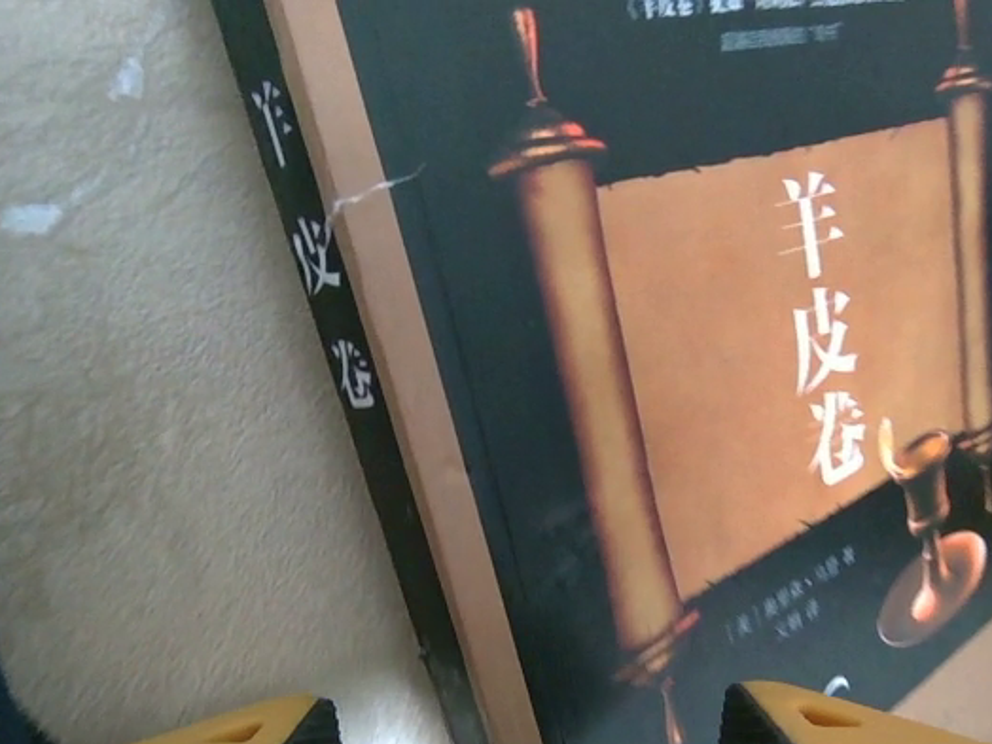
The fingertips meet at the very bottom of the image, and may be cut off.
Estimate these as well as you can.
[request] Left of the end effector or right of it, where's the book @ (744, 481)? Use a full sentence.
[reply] In the photo, the book @ (744, 481) is found to the right of the gripper.
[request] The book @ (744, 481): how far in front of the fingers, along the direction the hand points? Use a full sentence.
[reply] The book @ (744, 481) lies ahead of the gripper tips, along the gripper axis, by 1.6 inches.
